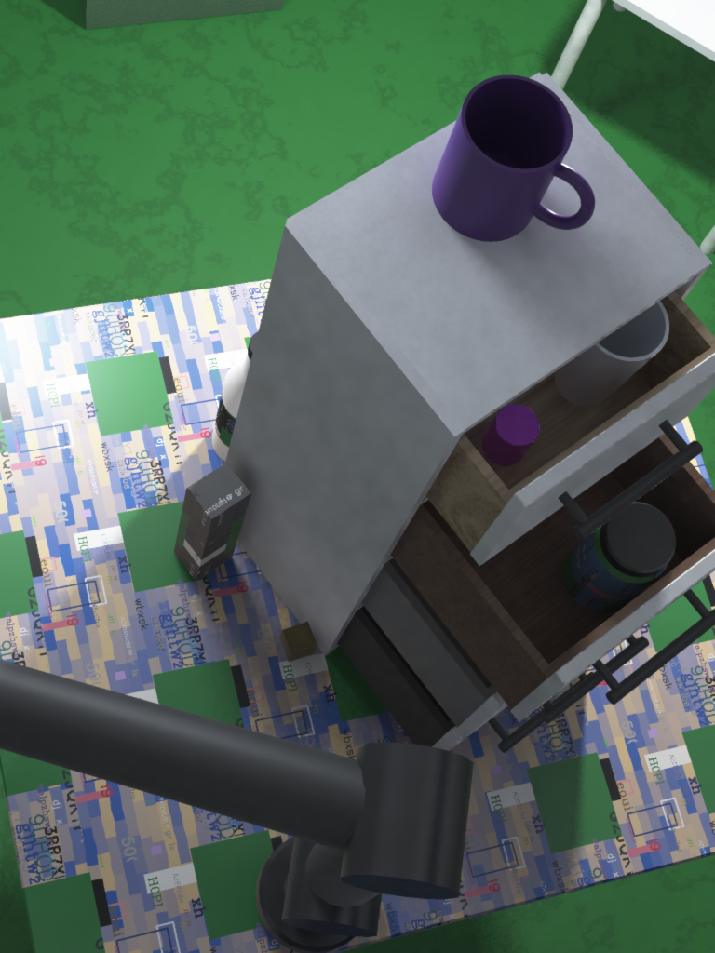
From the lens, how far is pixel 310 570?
1.476 m

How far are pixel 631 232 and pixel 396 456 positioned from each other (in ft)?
0.786

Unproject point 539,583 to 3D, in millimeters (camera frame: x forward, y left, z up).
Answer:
(1338, -156, -92)

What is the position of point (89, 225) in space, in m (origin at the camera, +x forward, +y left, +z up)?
(2.635, 0.453, 0.424)

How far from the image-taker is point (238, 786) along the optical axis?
43.15 inches

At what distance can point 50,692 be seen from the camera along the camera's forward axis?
114.7cm

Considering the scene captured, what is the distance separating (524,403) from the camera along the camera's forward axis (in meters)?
1.238

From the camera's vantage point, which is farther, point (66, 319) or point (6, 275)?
point (6, 275)

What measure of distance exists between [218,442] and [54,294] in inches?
41.29

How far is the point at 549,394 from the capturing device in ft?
4.084

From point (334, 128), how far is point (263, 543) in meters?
1.417

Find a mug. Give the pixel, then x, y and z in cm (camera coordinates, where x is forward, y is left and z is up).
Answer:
(511, 139), at (112.7, -11.2, 24.4)

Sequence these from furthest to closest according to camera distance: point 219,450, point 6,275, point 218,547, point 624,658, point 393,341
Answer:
point 6,275 → point 219,450 → point 218,547 → point 624,658 → point 393,341

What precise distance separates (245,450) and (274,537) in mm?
112

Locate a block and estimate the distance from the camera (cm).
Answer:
(298,641), 156.3 cm

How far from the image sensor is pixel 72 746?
3.709 feet

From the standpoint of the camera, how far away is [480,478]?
1.101 m

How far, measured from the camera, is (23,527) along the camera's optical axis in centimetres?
158.6

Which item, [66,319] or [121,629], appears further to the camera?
[66,319]
